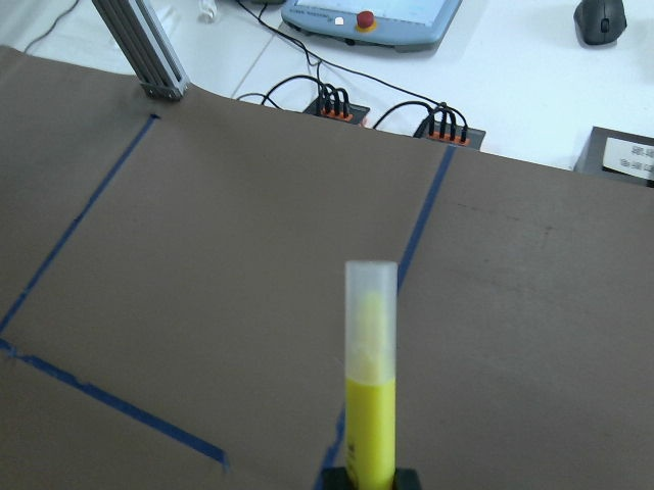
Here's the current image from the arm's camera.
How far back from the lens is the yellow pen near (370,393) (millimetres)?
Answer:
Around 122 millimetres.
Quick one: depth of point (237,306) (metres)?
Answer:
The depth is 0.530 metres.
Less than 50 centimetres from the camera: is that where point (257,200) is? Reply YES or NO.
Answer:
NO
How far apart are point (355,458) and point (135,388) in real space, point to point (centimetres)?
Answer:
It's about 43.8 centimetres.
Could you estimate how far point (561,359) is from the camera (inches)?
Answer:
About 16.4 inches from the camera.
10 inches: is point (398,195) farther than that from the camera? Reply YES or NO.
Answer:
YES
